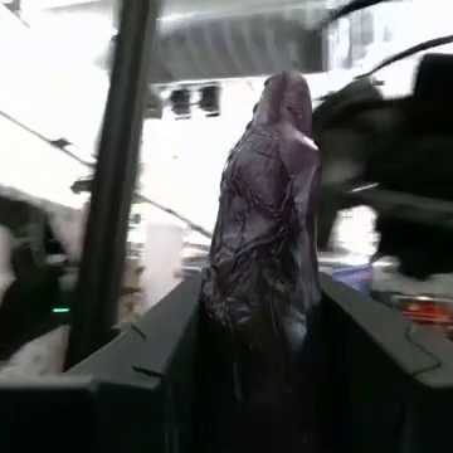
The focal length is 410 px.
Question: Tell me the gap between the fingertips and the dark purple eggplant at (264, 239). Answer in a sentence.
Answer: The gap between the jaw tips and the dark purple eggplant at (264, 239) is about 0.03 m.

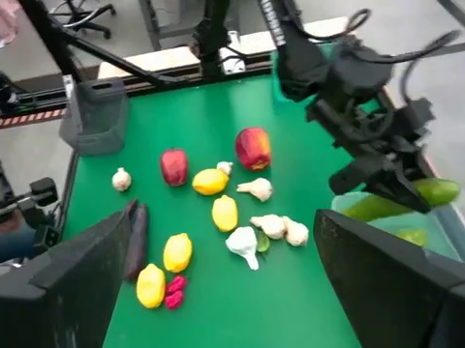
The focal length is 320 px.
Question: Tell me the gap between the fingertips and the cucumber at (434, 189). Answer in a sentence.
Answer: The gap between the jaw tips and the cucumber at (434, 189) is about 0.43 m.

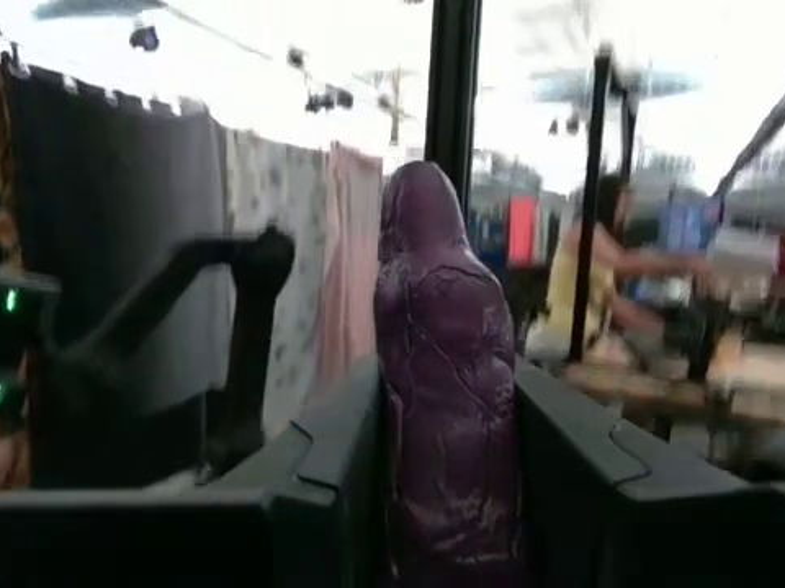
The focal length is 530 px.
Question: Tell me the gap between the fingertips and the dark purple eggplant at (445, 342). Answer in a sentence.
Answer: The gap between the jaw tips and the dark purple eggplant at (445, 342) is about 0.02 m.

